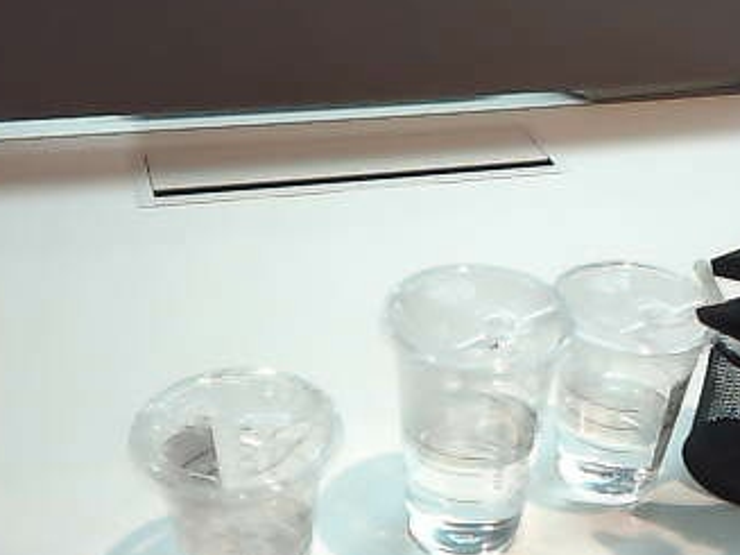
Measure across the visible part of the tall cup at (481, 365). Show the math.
Physical size ≈ 16.0 cm
Opposite edges: (470, 265), (502, 551)
Size in pixels = √((502 − 470)² + (551 − 265)²) = 288 px
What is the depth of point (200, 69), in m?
0.976
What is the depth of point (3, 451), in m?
0.616
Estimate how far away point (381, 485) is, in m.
0.616
